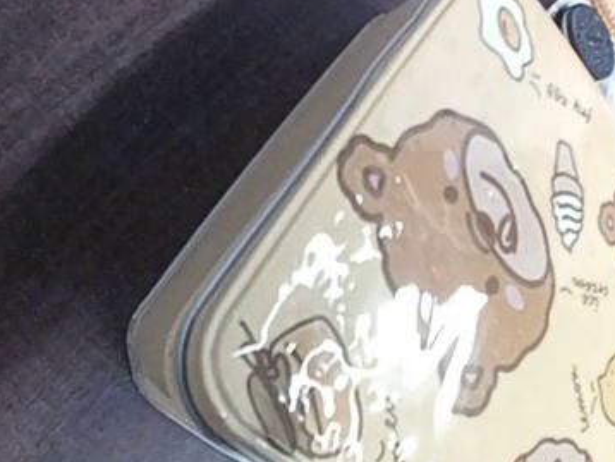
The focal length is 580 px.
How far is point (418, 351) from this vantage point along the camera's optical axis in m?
0.139

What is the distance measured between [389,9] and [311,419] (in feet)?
0.584

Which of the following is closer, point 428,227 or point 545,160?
point 428,227

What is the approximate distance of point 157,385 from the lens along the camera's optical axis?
0.489ft

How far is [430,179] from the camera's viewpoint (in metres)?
0.148

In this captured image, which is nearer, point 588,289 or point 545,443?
point 545,443

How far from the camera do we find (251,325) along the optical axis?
0.116 meters

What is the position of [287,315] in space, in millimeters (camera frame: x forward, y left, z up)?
(121, 4, -18)

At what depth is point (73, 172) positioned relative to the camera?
0.164m

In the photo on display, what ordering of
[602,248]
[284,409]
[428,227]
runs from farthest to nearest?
[602,248] → [428,227] → [284,409]

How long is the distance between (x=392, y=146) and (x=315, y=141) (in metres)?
0.020

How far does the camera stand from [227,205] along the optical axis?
0.562ft

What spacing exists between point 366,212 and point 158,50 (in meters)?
0.095

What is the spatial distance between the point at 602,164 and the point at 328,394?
14.3 centimetres

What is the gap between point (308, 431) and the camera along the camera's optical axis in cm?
12.0

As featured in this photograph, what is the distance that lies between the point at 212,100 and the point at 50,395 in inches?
4.22

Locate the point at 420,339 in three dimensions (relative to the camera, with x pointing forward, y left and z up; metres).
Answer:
(0.140, -0.028, -0.027)

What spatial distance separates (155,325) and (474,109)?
4.26 inches

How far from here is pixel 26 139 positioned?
157 millimetres

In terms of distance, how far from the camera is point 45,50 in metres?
0.162

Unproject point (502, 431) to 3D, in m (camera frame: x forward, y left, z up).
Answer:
(0.152, -0.055, -0.058)

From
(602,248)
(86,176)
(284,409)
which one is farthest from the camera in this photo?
(602,248)
